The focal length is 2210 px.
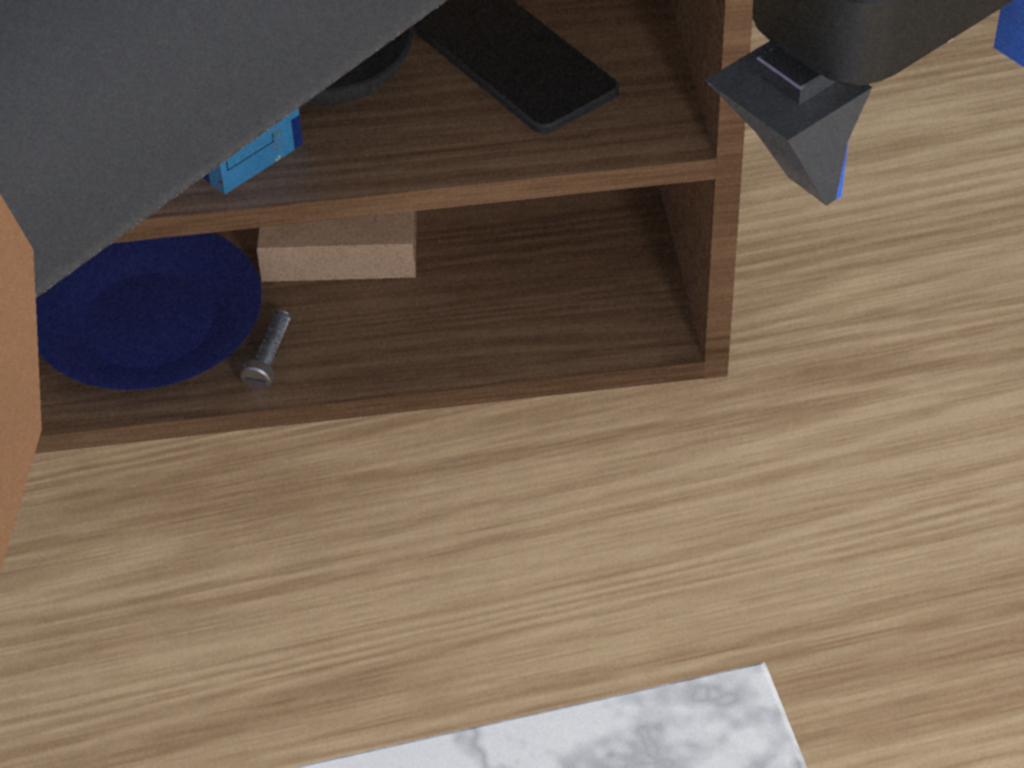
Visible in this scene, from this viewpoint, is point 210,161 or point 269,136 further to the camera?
point 269,136

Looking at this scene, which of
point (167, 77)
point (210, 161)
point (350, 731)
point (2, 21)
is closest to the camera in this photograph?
point (2, 21)

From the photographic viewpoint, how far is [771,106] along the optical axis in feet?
1.838

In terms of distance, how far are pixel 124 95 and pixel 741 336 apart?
4.604ft

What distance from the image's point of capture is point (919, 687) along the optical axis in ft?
4.616

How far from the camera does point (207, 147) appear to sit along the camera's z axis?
0.828ft

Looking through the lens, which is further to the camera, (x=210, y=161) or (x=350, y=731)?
(x=350, y=731)

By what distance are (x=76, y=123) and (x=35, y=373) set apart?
0.097ft

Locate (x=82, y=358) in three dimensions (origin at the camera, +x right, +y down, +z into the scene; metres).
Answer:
(-0.307, -0.018, 1.582)

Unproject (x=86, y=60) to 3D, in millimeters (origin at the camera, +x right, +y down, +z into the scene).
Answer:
(-43, -33, 225)

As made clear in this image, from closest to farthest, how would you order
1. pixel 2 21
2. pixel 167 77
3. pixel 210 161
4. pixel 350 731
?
pixel 2 21 → pixel 167 77 → pixel 210 161 → pixel 350 731

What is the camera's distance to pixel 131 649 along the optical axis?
4.732 ft

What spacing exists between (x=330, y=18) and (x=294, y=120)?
1188 mm

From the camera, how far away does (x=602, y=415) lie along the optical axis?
1570 mm

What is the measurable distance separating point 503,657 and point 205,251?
41.5 centimetres

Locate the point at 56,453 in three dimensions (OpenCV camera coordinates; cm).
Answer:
(-32.1, 4.9, 155.8)

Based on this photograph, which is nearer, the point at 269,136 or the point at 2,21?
the point at 2,21

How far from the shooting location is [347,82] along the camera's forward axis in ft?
4.893

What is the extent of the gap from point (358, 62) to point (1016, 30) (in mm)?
381

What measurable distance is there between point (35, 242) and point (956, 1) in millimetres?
368

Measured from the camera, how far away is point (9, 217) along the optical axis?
198 millimetres

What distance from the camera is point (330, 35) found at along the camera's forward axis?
264mm

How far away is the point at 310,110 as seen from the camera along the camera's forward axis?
1.479 m
